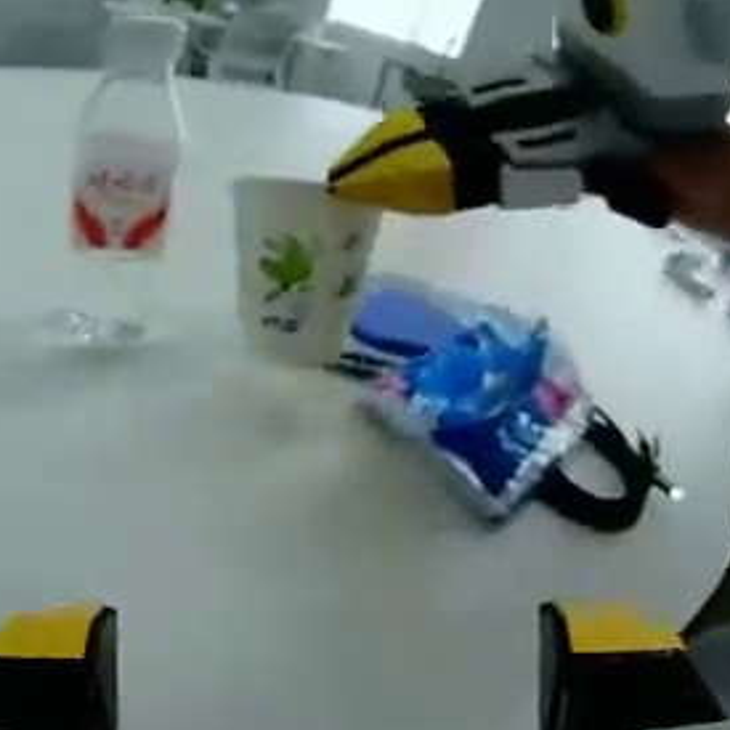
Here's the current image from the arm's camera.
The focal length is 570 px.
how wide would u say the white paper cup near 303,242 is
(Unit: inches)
About 2.3 in.
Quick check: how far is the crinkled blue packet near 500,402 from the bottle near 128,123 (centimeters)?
Straight line: 24.4 cm.
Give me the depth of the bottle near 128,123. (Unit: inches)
Roughly 9.0 in from the viewpoint.
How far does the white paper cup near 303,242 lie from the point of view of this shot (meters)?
Somewhere near 0.241 m.
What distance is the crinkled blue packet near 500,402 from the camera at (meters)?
Looks like 0.308 m.
